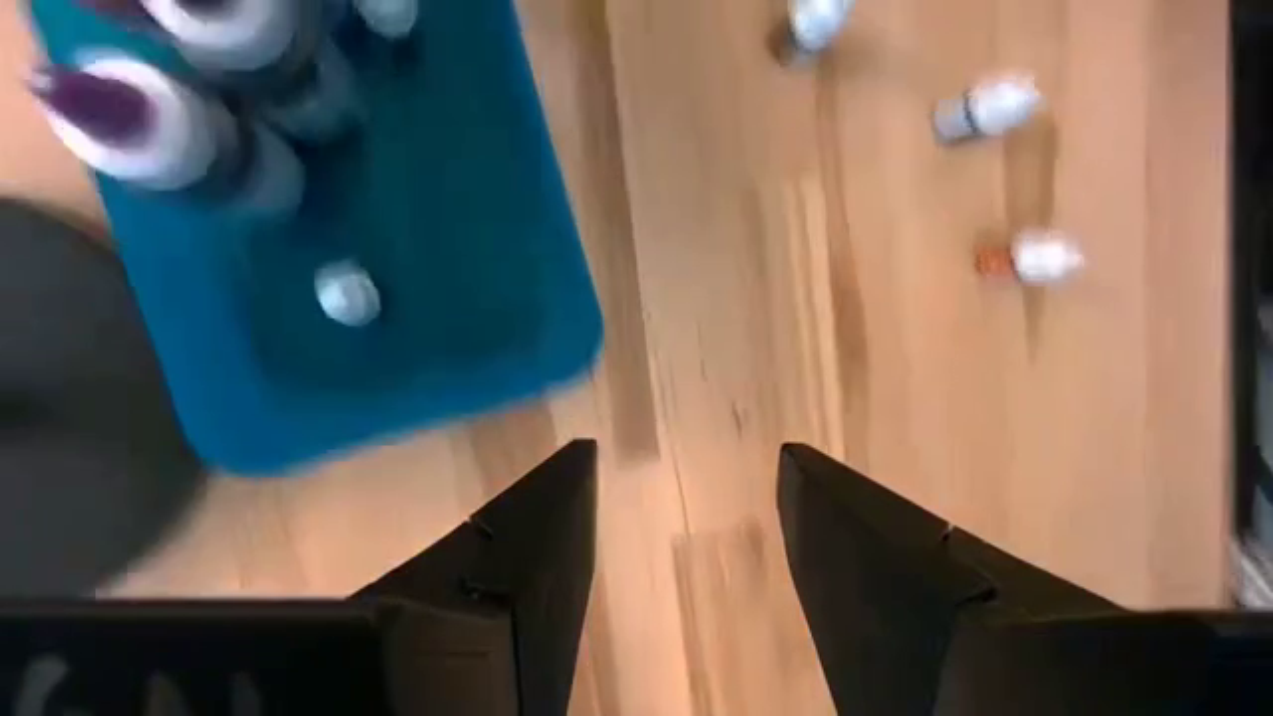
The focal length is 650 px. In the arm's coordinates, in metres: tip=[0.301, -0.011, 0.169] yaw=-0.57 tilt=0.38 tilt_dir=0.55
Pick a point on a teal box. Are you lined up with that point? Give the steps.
Teal box: pixel (400, 299)
Spot straight below the gripper: (600, 405)
Offset right in the picture ≈ -0.080 m
Offset up in the picture ≈ 0.044 m
Picture right, in the arm's axes = (cos(yaw), sin(yaw)) = (cos(-0.57), sin(-0.57)) = (0.842, -0.540)
Picture up, in the arm's axes = (-sin(yaw), cos(yaw)) = (0.540, 0.842)
Move = offset right × picture right + offset up × picture up = -0.080 × (0.842, -0.540) + 0.044 × (0.540, 0.842) = (-0.044, 0.080) m
Goal = tip + move = (0.301, -0.011) + (-0.044, 0.080) = (0.257, 0.069) m
Length of the move = √((-0.044)² + 0.080²) = 0.091 m
Lined up (within 0.02 m)? 0.091 ≥ 0.02, so no
